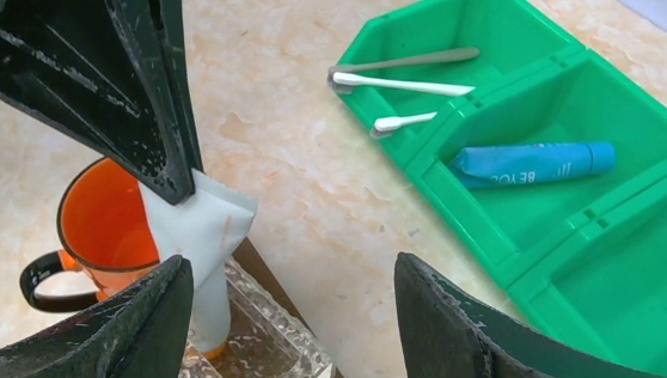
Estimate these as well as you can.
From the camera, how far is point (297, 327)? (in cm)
26.9 cm
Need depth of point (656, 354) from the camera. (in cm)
37.0 cm
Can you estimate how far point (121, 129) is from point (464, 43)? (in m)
0.430 m
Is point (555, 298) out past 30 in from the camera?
no
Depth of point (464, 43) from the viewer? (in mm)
530 mm
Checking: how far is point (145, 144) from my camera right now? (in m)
0.175 m
